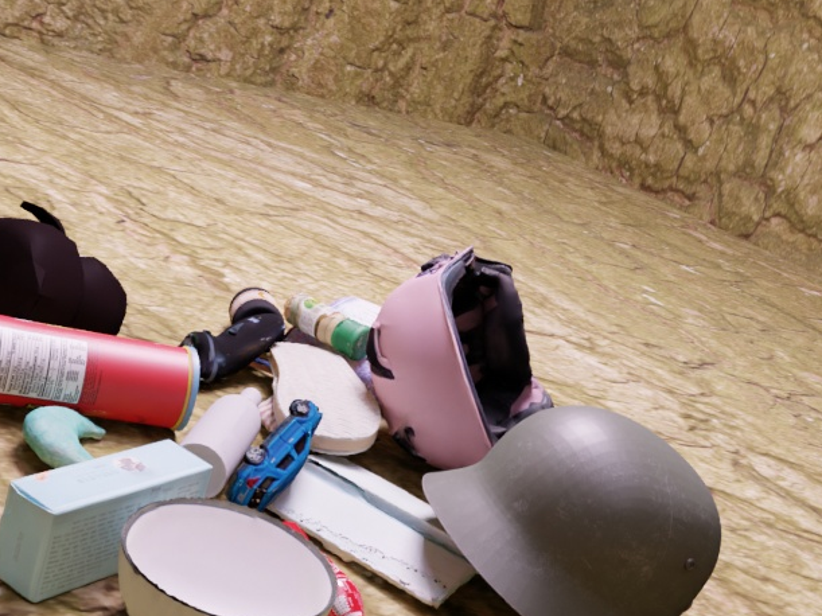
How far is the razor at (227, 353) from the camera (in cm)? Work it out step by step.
Edges: (198, 360), (283, 322)
Physical size across the line of sight ~ 9.9 cm
Size in the image = sqrt((283 - 198)**2 + (360 - 322)**2) = 93 px
Focal length ~ 1230 px
Distance from the camera = focal length * physical size / size in the image = 1230 * 9.9 / 93 = 130.9 cm
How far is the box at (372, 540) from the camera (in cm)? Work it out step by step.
Edges: (295, 477), (471, 578)
Physical size across the line of sight ~ 17.6 cm
Size in the image = sqrt((471 - 295)**2 + (578 - 477)**2) = 203 px
Distance from the camera = focal length * physical size / size in the image = 1230 * 17.6 / 203 = 106.6 cm
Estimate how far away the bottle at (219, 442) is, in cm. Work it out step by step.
Edges: (267, 399), (205, 496)
Physical size across the line of sight ~ 10.5 cm
Size in the image = sqrt((267 - 205)**2 + (496 - 399)**2) = 115 px
Distance from the camera = focal length * physical size / size in the image = 1230 * 10.5 / 115 = 112.3 cm
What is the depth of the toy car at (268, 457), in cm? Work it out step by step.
Edges: (319, 408), (233, 503)
Physical size across the line of sight ~ 11.1 cm
Size in the image = sqrt((319 - 233)**2 + (503 - 408)**2) = 128 px
Distance from the camera = focal length * physical size / size in the image = 1230 * 11.1 / 128 = 106.7 cm
